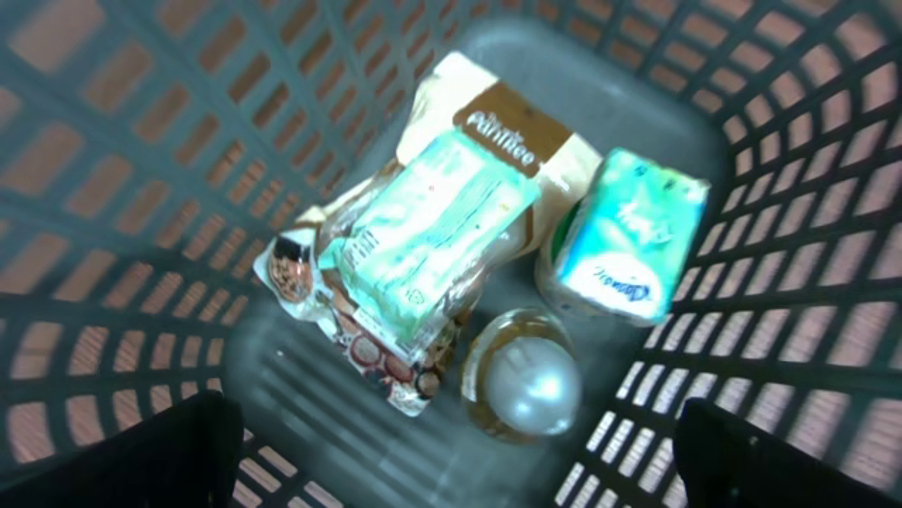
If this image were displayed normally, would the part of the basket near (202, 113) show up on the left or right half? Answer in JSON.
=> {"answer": "left"}
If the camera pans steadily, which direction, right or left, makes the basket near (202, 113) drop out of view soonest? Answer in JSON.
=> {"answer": "right"}
